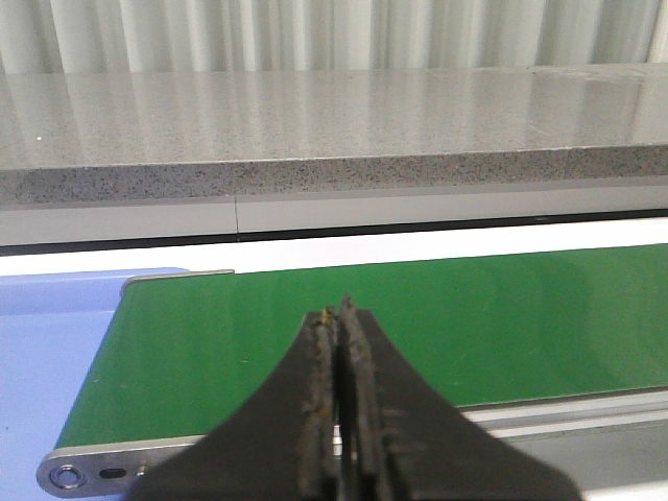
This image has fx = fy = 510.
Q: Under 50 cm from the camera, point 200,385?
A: yes
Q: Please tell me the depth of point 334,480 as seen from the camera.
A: 6.8 cm
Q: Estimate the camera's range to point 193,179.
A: 53.6 cm
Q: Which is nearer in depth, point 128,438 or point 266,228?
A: point 128,438
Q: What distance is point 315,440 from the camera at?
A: 6.7 cm
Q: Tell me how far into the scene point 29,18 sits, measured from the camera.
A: 99.2 cm
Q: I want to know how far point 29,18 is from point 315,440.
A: 117.6 cm
